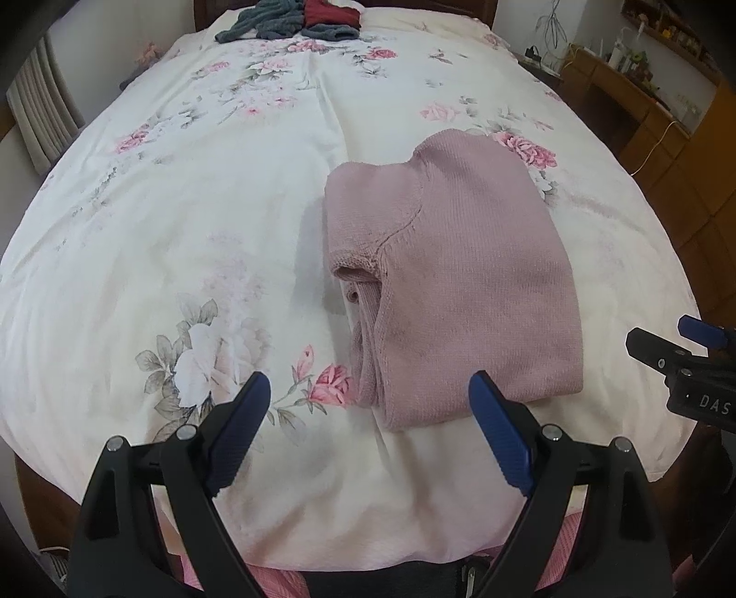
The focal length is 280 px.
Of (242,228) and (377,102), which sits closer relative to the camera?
(242,228)

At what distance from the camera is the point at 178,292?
237 millimetres

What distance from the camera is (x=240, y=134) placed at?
0.35 m

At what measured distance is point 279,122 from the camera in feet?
1.18

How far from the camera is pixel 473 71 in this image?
0.47 meters

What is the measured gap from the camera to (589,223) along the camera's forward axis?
0.28 m

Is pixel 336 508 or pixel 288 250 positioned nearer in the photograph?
pixel 336 508

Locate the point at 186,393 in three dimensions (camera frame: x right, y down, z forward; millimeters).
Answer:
(-153, 76, 192)

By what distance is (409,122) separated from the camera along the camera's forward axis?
0.35 m

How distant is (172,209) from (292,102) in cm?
28.1

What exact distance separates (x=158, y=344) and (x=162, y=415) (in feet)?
0.22

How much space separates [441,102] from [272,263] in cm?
41.0

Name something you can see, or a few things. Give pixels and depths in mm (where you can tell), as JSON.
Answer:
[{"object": "radiator", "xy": [41, 115]}, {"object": "floral bedspread", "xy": [207, 229], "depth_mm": 273}, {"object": "wooden desk", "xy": [644, 106]}, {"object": "dusty-pink knitted sweater", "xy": [465, 275]}]

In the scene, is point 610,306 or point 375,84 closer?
point 610,306

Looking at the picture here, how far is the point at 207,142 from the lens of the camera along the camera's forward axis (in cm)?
34.9

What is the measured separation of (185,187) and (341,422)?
1.172ft

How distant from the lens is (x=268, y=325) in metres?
0.23

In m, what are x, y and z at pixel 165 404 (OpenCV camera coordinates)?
(-0.175, 0.088, 0.185)
